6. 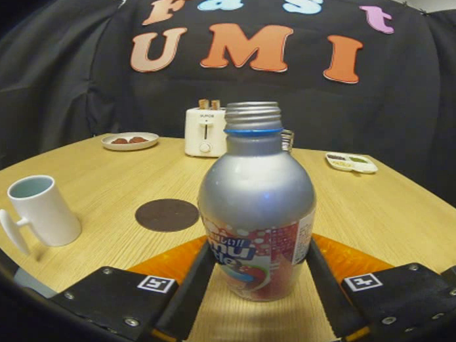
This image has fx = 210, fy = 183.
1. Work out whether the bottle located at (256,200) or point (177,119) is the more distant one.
point (177,119)
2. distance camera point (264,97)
870 millimetres
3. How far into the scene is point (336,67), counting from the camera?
744 millimetres
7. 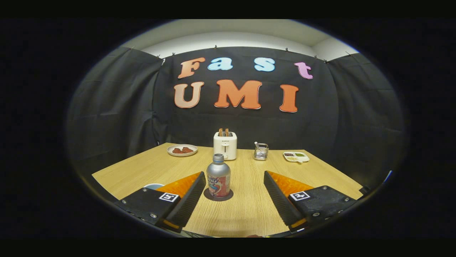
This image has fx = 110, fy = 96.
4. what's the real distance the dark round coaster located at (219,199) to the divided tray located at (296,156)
637 millimetres
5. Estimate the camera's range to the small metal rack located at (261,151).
723 millimetres
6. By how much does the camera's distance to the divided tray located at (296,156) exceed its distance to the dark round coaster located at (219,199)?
378 millimetres
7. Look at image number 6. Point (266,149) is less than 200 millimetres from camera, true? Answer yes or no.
yes
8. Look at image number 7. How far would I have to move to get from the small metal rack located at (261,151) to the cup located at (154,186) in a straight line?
643 millimetres
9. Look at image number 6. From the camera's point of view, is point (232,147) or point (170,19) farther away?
point (170,19)
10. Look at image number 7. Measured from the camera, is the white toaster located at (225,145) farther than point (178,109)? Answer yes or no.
no
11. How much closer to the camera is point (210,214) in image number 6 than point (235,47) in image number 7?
766 millimetres
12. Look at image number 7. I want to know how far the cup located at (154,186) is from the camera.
252 millimetres
